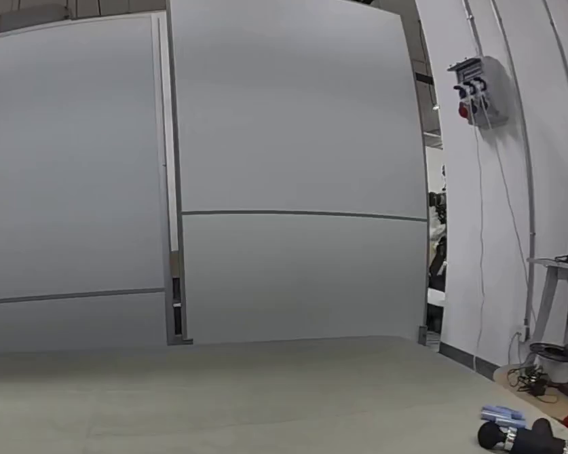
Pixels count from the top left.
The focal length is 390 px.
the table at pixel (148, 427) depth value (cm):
56
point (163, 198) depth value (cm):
152
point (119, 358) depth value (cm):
94
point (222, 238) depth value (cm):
157
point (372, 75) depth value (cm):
186
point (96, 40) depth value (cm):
147
